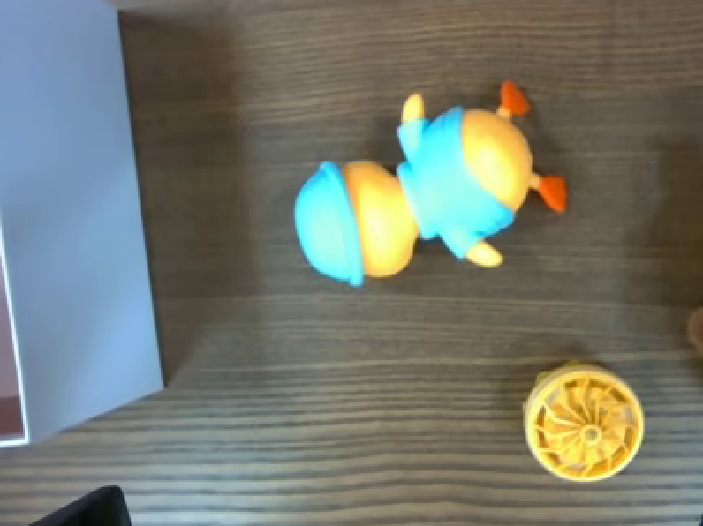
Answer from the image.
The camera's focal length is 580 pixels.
Prompt: If this image had been mistakenly mirrored left-to-right, on which side of the yellow disc would the blue-and-orange duck toy appear, left or right?
Response: Right

Prompt: Suppose the yellow disc and the blue-and-orange duck toy swapped positions. From the camera's view, which side of the yellow disc would the blue-and-orange duck toy sit on, left or right?
Response: Right

